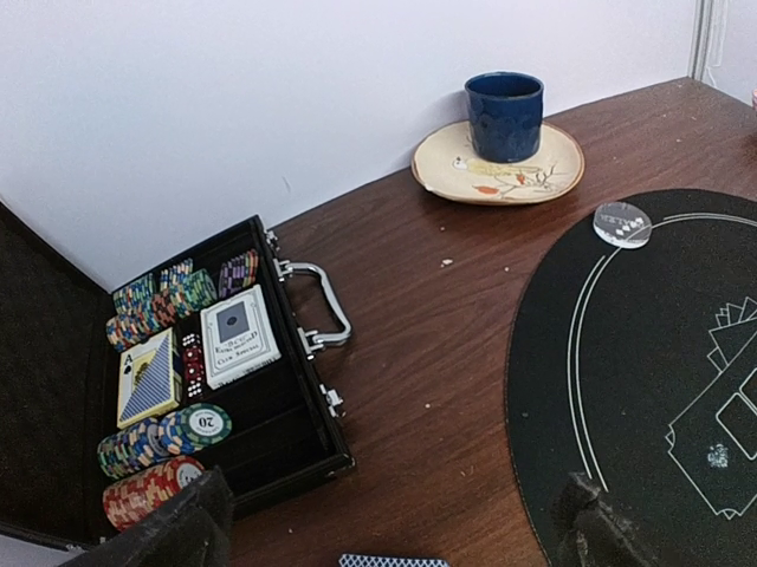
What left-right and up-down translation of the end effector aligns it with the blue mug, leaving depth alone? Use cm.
11.5 cm right and 11.9 cm up.
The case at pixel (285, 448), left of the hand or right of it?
Going by the photo, left.
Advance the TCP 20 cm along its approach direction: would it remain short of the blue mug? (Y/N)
Y
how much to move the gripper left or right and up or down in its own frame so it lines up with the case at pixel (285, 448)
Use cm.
It's 7.5 cm left and 12.0 cm down in the gripper's frame.
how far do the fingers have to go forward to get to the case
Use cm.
13.0 cm in the pointing direction.
